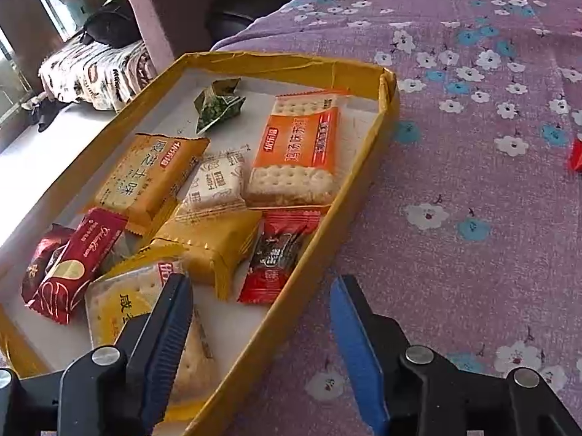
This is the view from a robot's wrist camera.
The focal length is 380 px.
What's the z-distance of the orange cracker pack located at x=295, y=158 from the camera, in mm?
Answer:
roughly 261mm
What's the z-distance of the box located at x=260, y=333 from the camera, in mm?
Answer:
roughly 161mm
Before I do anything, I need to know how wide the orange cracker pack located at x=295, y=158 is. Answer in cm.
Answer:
roughly 5.5cm
